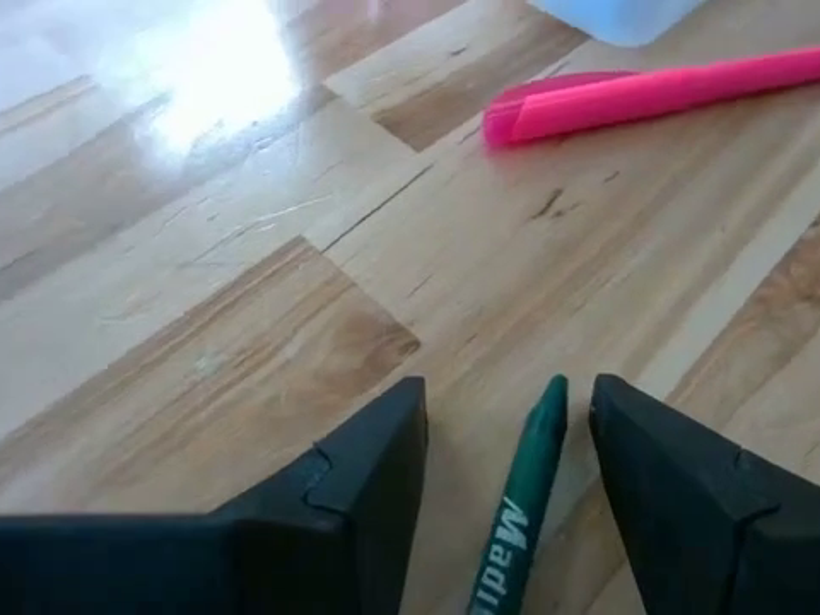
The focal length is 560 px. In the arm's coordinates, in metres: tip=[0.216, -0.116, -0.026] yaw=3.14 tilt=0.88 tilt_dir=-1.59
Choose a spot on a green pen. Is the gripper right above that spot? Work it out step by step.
Green pen: at (518, 511)
Where the gripper would land: (518, 408)
Gap right in the image ≈ -0.003 m
Gap up in the image ≈ -0.023 m
Image right, in the arm's axes = (cos(yaw), sin(yaw)) = (cos(3.14), sin(3.14)) = (-1.000, 0.002)
Image up, in the arm's axes = (-sin(yaw), cos(yaw)) = (-0.002, -1.000)
Move = gap right × image right + gap up × image up = -0.003 × (-1.000, 0.002) + (-0.023) × (-0.002, -1.000) = (0.003, 0.023) m
Target = tip + move = (0.216, -0.116) + (0.003, 0.023) = (0.219, -0.093) m
Distance to move = √(0.003² + 0.023²) = 0.023 m
Lined up (within 0.02 m)? 0.023 ≥ 0.02, so no
